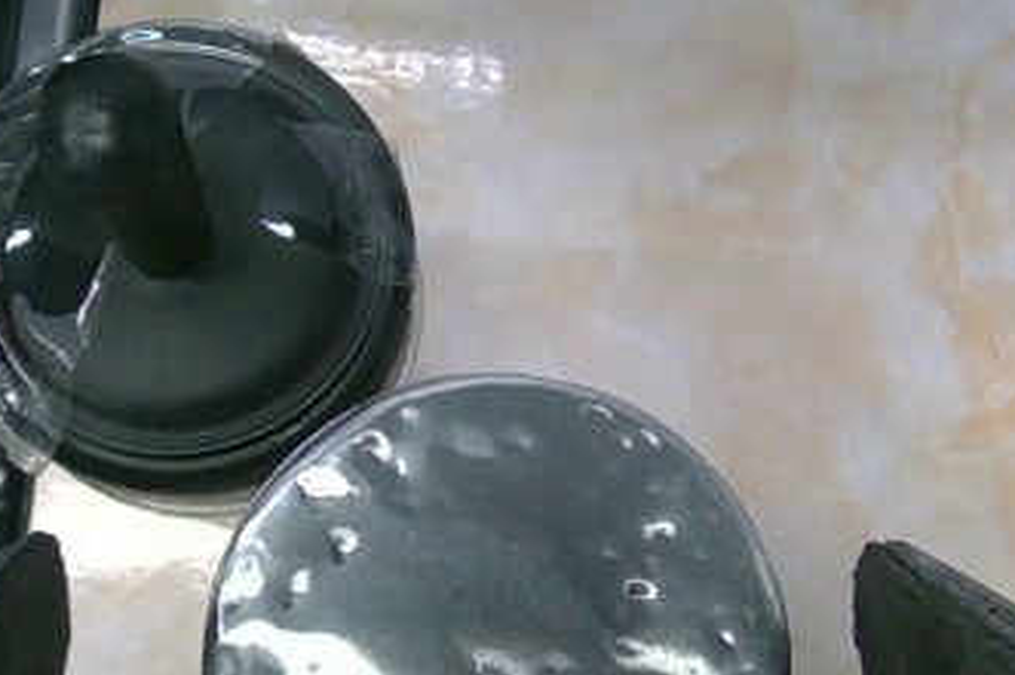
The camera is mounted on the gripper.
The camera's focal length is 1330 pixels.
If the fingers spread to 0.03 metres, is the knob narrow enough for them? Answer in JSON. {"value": true}
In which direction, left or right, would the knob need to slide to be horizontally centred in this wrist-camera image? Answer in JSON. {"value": "right"}
